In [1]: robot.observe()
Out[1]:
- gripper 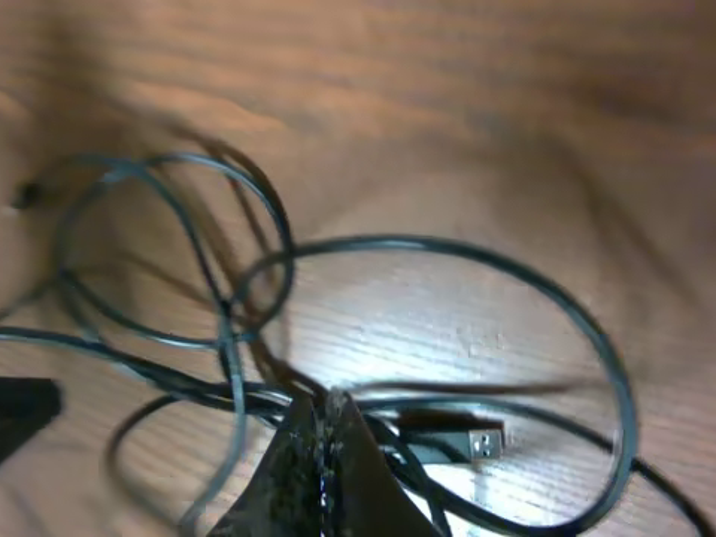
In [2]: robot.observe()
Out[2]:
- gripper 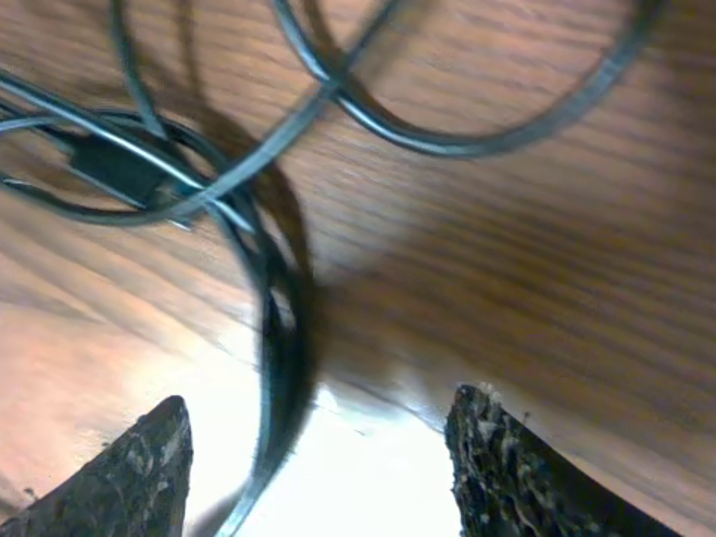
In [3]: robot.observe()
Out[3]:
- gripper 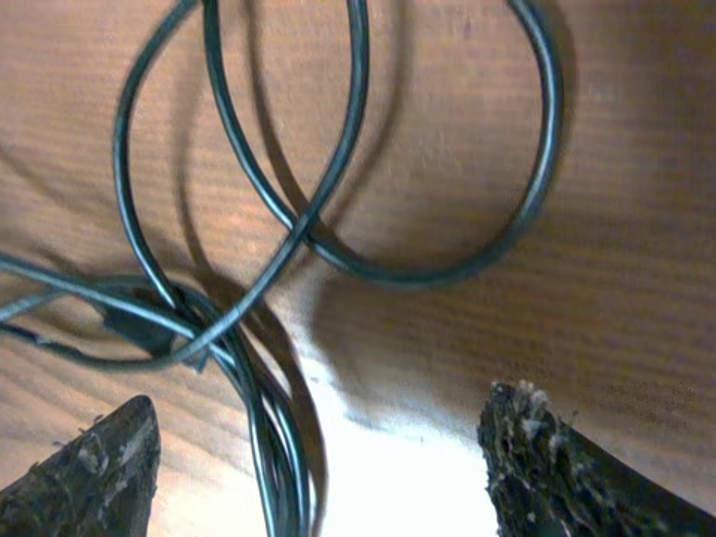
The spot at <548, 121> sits 0.124 metres from the camera.
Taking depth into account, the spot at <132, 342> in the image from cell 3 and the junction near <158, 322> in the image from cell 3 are 0.017 metres apart.
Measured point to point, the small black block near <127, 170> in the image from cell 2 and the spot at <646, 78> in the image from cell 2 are 0.126 metres apart.
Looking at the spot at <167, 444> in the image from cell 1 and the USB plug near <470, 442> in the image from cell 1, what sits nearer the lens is the USB plug near <470, 442> in the image from cell 1.
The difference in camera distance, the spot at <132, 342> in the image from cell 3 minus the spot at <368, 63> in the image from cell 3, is 0.021 metres.
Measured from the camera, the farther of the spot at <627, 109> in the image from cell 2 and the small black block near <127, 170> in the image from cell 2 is the small black block near <127, 170> in the image from cell 2.
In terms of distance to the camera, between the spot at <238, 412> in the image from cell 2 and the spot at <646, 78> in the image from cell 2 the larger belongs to the spot at <238, 412> in the image from cell 2.
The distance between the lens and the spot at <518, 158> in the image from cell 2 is 0.110 metres.
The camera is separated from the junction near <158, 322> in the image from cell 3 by 0.150 metres.
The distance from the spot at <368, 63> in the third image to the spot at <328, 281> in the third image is 0.063 metres.
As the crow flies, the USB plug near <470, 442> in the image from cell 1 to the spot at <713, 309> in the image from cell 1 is 0.098 metres.
